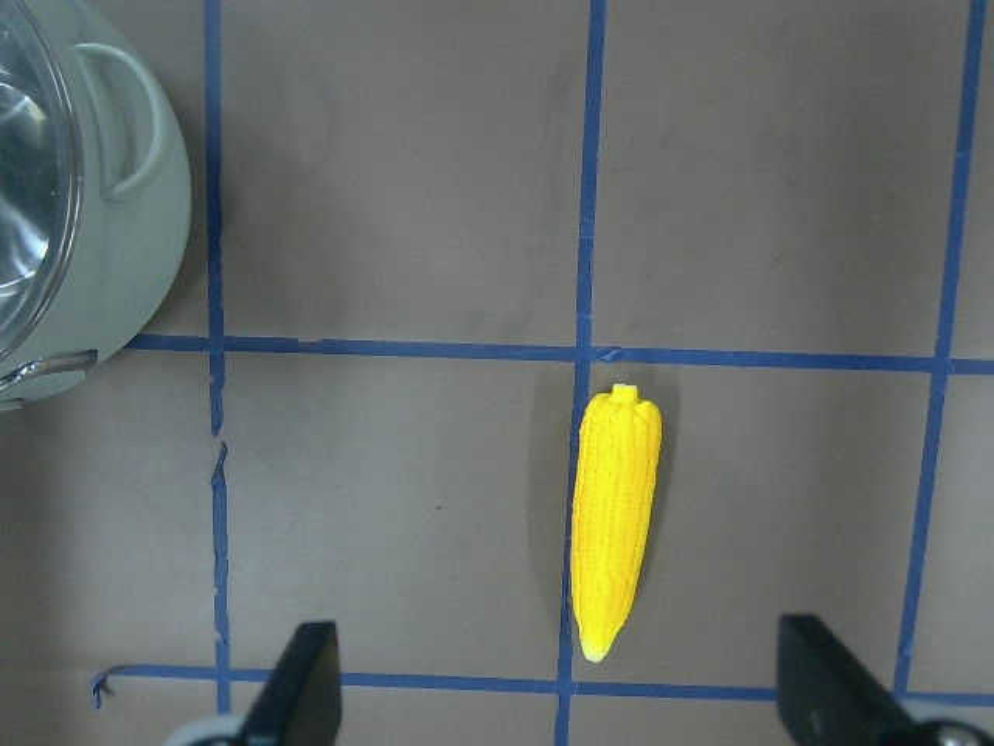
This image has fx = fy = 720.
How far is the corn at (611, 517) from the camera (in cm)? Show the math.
Physical size ≈ 18.7 cm
Edges: (596, 663), (626, 385)
Size in pixels = √((626 - 596)² + (663 - 385)²) = 280 px
Distance from the camera = focal length × physical size / size in pixels = 720 × 18.7 / 280 = 48.1 cm
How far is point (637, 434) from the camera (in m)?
0.437
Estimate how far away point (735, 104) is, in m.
0.447
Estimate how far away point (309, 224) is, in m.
0.463
